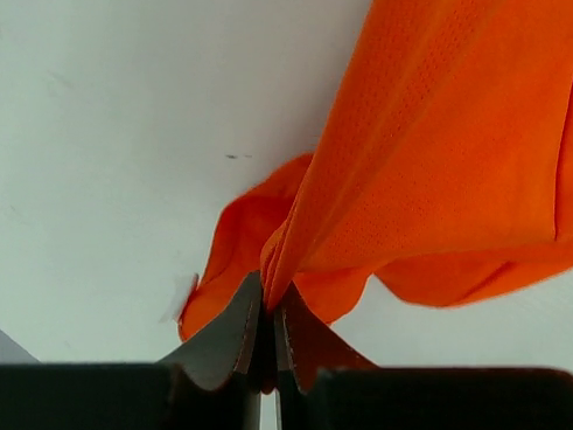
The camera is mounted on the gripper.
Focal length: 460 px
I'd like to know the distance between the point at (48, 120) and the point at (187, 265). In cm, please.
13.6 cm
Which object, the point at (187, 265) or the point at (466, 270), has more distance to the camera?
the point at (187, 265)
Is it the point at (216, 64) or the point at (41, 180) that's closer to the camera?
the point at (216, 64)
